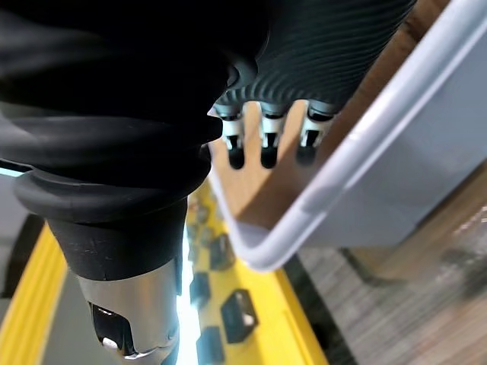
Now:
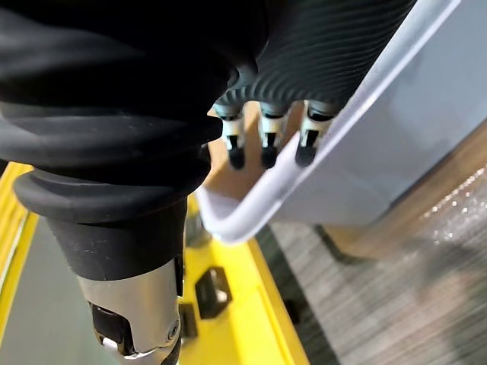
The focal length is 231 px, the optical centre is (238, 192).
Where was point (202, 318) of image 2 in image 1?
[228, 342]
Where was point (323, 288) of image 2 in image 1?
[351, 311]
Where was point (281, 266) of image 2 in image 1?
[306, 288]
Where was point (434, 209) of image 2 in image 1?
[463, 227]
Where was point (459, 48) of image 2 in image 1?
[470, 79]
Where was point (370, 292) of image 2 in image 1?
[402, 315]
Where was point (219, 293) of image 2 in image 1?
[245, 317]
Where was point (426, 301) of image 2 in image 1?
[462, 323]
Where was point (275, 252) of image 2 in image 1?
[300, 275]
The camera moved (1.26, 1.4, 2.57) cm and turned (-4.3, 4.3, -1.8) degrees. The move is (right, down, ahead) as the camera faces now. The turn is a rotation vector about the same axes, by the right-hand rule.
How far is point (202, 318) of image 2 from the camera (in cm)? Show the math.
Same point in image 1: (228, 342)
Lens distortion: small
Without the rotation = (228, 342) rotated by (4.3, -4.3, 1.8) degrees = (207, 319)
Parallax in x = 207 - 202 = 5 px, too small to triangulate
Depth by eye ≈ 68.9 cm
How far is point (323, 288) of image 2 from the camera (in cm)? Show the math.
Same point in image 1: (351, 311)
Lens distortion: small
Without the rotation = (351, 311) rotated by (4.3, -4.3, 1.8) degrees = (324, 289)
Parallax in x = 324 - 323 = 1 px, too small to triangulate
Depth by eye ≈ 64.8 cm
